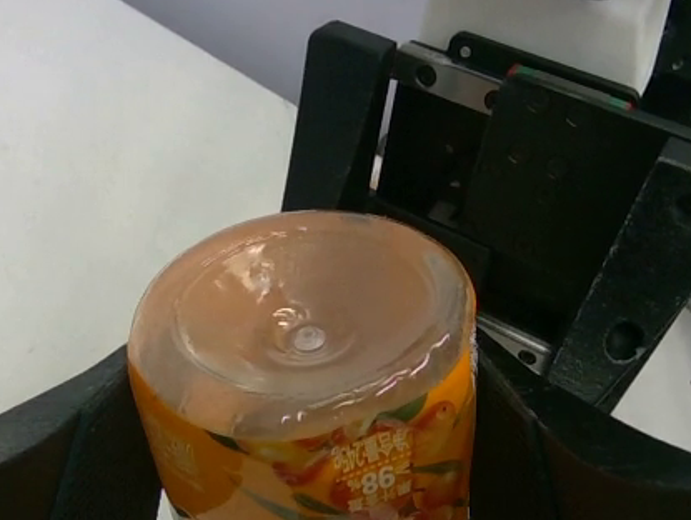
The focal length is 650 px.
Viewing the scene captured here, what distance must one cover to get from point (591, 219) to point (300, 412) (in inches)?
3.80

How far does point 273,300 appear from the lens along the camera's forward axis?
12.1 cm

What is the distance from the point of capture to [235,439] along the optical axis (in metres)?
0.09

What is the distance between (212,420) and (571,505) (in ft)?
0.24

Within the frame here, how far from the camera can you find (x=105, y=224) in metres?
0.46

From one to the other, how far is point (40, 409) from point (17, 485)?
25mm

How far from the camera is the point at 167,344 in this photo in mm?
111

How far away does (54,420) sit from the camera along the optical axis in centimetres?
9.0

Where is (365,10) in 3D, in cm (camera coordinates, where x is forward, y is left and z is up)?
(66.2, -2.0, 25.4)

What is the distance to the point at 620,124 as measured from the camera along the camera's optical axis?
145mm

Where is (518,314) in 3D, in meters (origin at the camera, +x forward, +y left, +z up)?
(0.179, -0.048, -0.015)

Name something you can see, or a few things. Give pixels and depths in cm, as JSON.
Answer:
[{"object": "bottle", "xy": [303, 354], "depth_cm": 10.9}]

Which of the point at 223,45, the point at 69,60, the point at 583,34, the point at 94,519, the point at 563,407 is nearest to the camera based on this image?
the point at 94,519

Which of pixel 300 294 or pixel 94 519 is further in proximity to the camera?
pixel 300 294

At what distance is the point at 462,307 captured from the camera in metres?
0.11

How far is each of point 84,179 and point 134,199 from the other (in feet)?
0.12

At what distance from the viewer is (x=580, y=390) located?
0.524 ft

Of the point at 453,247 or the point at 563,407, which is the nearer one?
the point at 563,407
